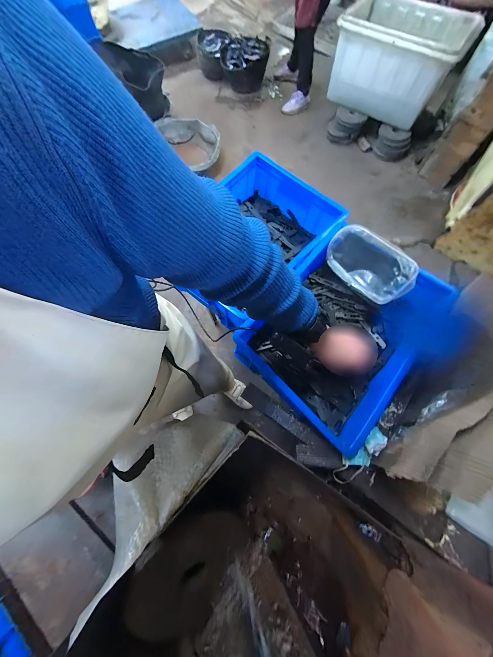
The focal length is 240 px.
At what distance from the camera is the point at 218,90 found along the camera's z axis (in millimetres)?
1934

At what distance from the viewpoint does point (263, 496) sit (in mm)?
451

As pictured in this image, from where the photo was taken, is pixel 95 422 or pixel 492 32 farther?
pixel 492 32

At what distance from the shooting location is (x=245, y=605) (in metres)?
0.353

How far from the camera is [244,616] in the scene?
346 millimetres

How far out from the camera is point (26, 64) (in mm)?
121

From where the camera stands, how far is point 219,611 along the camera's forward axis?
1.229ft

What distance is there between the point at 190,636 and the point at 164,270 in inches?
21.99

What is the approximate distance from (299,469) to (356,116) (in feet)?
7.161

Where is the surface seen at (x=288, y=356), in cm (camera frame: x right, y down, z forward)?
(9.6, 6.4, 53.8)

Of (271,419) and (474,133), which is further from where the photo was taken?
(474,133)

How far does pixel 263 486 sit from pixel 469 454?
1.100 ft

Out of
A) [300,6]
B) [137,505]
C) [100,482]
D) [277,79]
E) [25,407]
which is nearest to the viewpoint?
[25,407]

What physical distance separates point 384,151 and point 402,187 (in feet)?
0.945

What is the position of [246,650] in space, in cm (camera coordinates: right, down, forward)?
(0.0, 43.4, 31.6)

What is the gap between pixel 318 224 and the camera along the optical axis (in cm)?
66.7

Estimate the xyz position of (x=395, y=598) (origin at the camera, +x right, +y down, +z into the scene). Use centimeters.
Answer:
(14.5, 26.3, 22.9)

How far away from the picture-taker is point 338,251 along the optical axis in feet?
1.856

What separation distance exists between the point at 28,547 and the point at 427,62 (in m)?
3.034

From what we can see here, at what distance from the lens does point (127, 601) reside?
0.384m

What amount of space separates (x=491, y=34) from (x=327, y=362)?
2.367m

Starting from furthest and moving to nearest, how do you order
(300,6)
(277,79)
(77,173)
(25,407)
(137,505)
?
(277,79), (300,6), (137,505), (77,173), (25,407)

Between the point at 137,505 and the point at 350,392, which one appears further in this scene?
the point at 350,392
